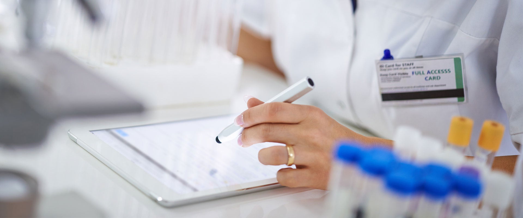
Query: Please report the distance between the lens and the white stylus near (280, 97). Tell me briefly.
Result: The white stylus near (280, 97) lies at roughly 53.5 centimeters from the camera.
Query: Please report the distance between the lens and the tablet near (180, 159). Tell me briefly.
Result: The tablet near (180, 159) lies at roughly 56.8 centimeters from the camera.
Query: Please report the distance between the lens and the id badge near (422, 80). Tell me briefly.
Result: The id badge near (422, 80) lies at roughly 62.6 centimeters from the camera.
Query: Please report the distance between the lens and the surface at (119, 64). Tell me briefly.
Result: The surface at (119, 64) lies at roughly 71.3 centimeters from the camera.
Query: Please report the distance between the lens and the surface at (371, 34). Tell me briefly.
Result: The surface at (371, 34) lies at roughly 71.5 centimeters from the camera.
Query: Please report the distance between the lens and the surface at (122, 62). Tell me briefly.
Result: The surface at (122, 62) lies at roughly 72.0 centimeters from the camera.
